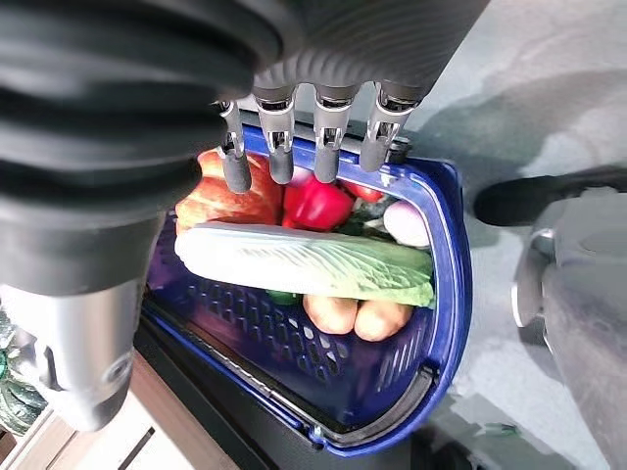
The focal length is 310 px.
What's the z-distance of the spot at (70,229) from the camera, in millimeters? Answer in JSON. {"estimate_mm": 52}
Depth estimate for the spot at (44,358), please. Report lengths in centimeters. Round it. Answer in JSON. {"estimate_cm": 7}
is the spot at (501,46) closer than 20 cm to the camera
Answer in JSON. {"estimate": false}
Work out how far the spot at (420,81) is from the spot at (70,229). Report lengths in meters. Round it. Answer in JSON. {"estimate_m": 0.10}
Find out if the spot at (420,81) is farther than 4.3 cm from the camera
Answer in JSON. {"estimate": true}
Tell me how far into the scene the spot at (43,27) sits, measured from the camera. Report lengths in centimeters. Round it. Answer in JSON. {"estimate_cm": 4}
